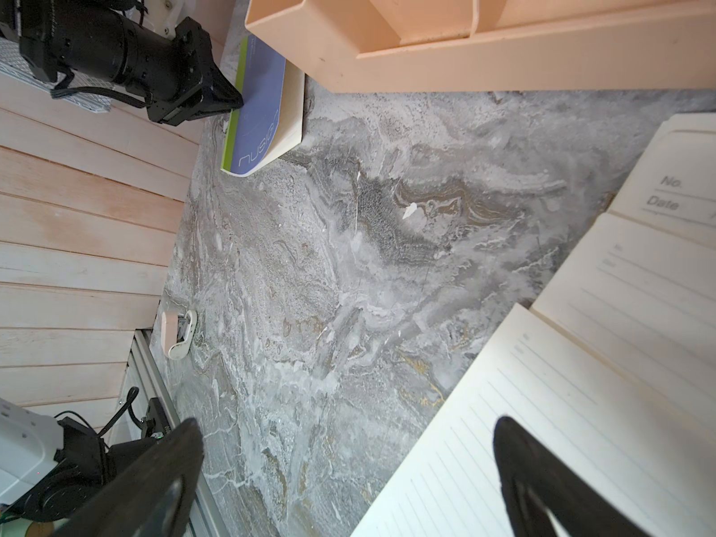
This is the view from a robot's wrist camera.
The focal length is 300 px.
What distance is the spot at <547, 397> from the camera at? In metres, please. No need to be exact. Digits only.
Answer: 0.14
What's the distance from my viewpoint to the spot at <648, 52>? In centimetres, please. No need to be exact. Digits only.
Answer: 12
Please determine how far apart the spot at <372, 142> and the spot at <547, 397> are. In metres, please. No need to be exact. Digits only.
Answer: 0.20
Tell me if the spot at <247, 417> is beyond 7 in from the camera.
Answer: Yes
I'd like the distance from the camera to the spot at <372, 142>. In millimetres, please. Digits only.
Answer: 251
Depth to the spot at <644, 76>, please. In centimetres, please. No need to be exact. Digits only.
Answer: 13
